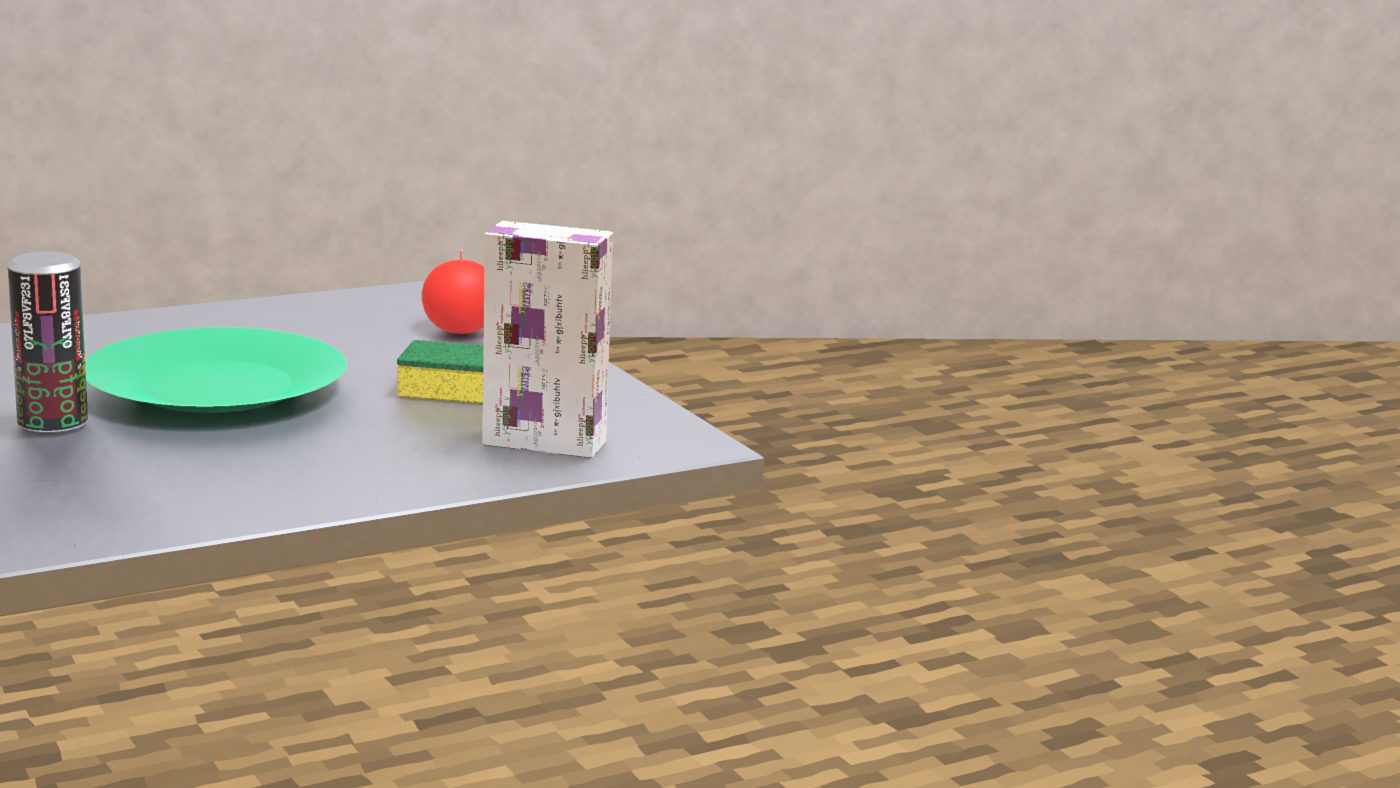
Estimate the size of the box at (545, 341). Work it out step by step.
True size ≈ 17.6 cm
Edges: (542, 451), (549, 226)
Size in pixels = sqrt((549 - 542)^2 + (451 - 226)^2) = 225 px
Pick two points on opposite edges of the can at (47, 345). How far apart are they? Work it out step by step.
True size ≈ 14.0 cm
Edges: (43, 252), (52, 434)
Size in pixels = sqrt((52 - 43)^2 + (434 - 252)^2) = 182 px
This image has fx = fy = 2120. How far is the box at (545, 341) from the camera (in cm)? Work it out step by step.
Depth = focal length * true size / size in pixels = 2120 * 17.6 / 225 = 165.8 cm
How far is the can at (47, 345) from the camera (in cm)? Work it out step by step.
Depth = focal length * true size / size in pixels = 2120 * 14.0 / 182 = 163.1 cm
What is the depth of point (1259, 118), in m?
4.446
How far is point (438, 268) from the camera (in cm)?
191.1
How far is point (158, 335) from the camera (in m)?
1.821
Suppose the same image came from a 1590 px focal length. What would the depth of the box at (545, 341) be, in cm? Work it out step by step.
Depth = focal length * true size / size in pixels = 1590 * 17.6 / 225 = 124.4 cm
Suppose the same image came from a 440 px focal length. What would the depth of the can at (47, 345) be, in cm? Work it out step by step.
Depth = focal length * true size / size in pixels = 440 * 14.0 / 182 = 33.8 cm
